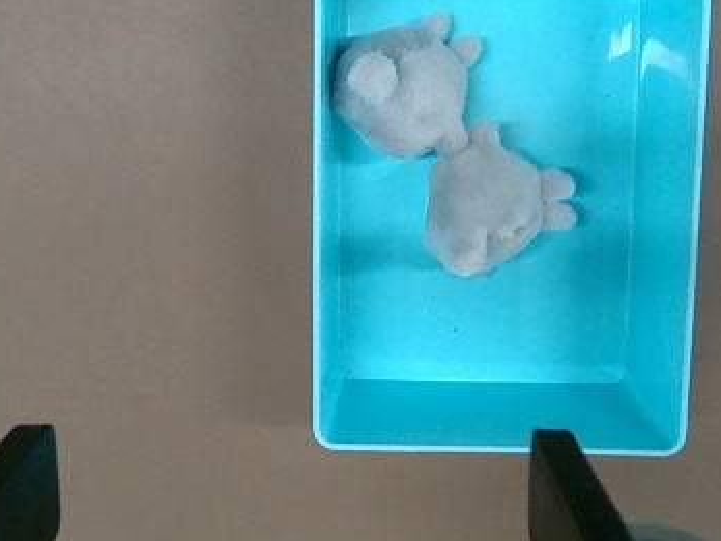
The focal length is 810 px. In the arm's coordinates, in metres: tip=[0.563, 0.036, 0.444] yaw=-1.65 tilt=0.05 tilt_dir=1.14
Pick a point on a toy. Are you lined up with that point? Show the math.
Toy: at (400, 79)
Spot straight below the gripper: (359, 212)
Offset right in the picture ≈ 0.032 m
Offset up in the picture ≈ 0.096 m
Picture right, in the arm's axes = (cos(yaw), sin(yaw)) = (cos(-1.65), sin(-1.65)) = (-0.079, -0.997)
Picture up, in the arm's axes = (-sin(yaw), cos(yaw)) = (0.997, -0.079)
Move = offset right × picture right + offset up × picture up = 0.032 × (-0.079, -0.997) + 0.096 × (0.997, -0.079) = (0.093, -0.039) m
New position = tip + move = (0.563, 0.036) + (0.093, -0.039) = (0.656, -0.003) m
Length of the move = √(0.093² + (-0.039)²) = 0.101 m
Lined up (within 0.02 m)? 0.101 ≥ 0.02, so no
